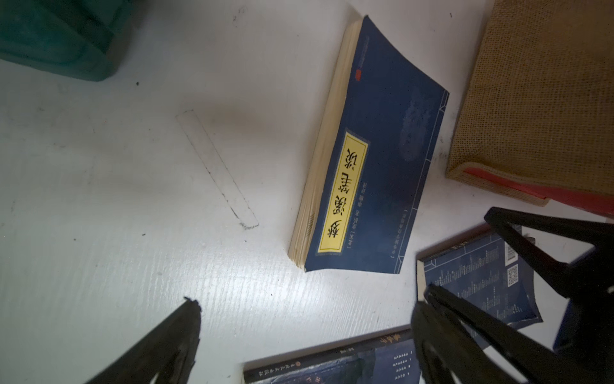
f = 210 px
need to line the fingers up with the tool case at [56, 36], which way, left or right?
left
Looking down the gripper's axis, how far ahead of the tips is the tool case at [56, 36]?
3.6 cm
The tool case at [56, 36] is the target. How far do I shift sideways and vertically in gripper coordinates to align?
left by 9.6 cm, up by 10.1 cm
